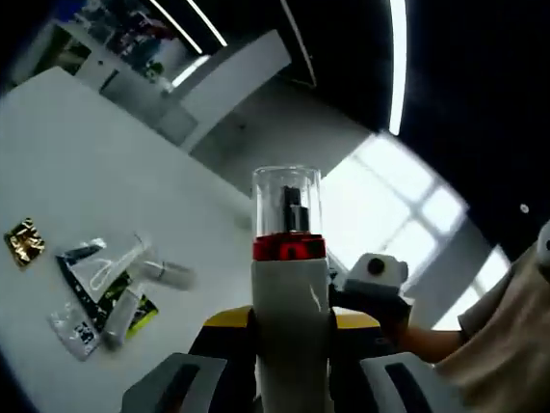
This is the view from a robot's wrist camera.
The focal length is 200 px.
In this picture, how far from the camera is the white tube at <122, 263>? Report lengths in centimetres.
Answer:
23.9
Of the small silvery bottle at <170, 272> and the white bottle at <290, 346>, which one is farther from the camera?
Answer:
small silvery bottle
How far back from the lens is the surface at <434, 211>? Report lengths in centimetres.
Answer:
190.6
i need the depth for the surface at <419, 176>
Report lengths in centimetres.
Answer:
210.0
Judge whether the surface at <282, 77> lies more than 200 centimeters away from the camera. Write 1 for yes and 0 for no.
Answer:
1
